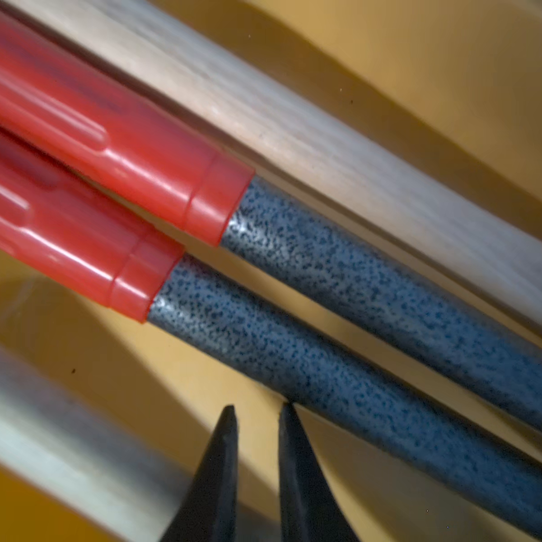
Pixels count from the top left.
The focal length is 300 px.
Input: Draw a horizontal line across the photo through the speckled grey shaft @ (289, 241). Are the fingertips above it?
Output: no
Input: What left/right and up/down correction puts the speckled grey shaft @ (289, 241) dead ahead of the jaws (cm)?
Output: 1.1 cm to the right / 5.4 cm up
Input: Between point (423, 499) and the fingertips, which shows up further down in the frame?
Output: point (423, 499)
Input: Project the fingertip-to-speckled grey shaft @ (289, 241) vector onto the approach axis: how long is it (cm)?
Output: 1.9 cm
